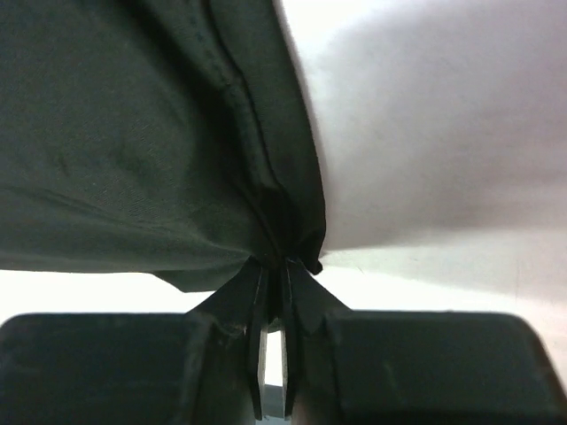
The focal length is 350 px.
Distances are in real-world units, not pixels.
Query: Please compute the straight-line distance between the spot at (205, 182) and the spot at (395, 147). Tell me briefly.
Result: Just about 60mm.
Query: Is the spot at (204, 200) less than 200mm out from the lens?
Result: yes
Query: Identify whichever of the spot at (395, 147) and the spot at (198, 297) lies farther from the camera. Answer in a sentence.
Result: The more distant is the spot at (198, 297).
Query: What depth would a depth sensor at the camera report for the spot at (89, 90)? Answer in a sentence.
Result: The camera is 100mm from the spot at (89, 90).
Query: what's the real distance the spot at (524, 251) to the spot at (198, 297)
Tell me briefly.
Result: Looks like 159mm.
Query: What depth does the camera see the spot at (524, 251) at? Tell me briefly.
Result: About 121mm.
